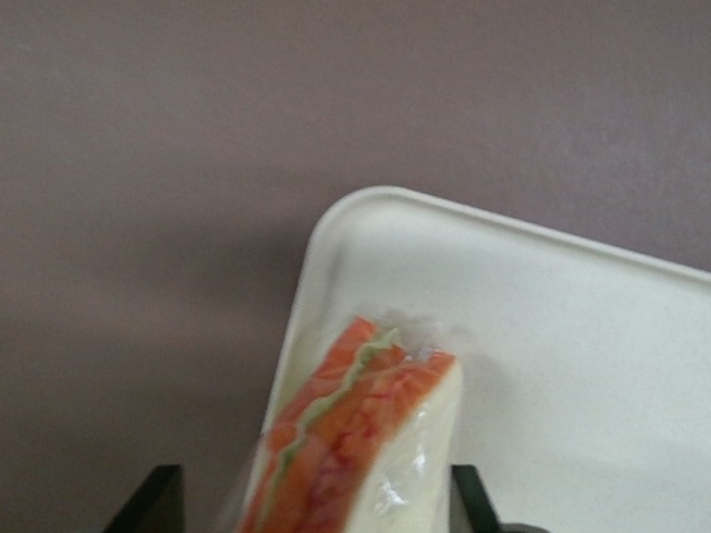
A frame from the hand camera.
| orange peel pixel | No orange peel in this image. |
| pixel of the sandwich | (351,466) |
